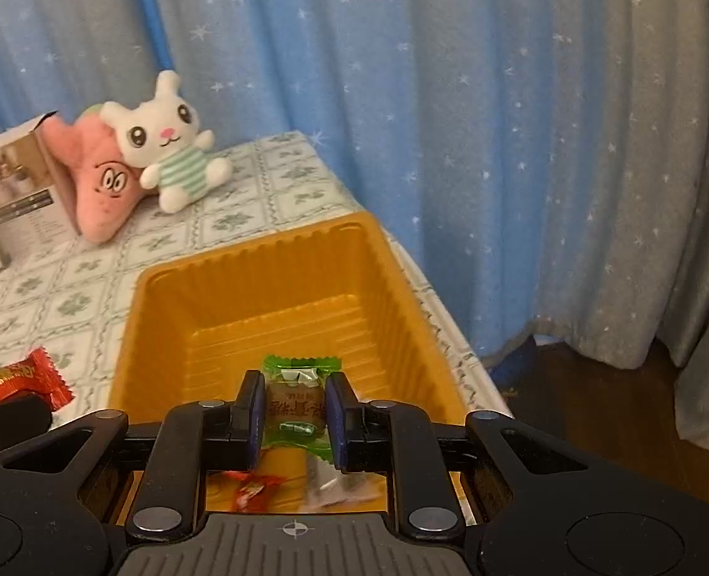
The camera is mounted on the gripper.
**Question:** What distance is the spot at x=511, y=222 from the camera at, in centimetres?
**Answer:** 99.7 centimetres

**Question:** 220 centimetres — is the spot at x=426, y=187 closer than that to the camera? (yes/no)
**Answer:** yes

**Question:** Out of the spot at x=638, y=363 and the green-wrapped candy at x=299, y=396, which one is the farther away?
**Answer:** the spot at x=638, y=363

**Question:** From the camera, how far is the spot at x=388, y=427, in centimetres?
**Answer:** 9.7 centimetres

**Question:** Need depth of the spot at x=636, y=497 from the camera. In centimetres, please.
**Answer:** 5.9 centimetres

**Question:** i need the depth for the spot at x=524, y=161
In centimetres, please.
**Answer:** 91.0 centimetres

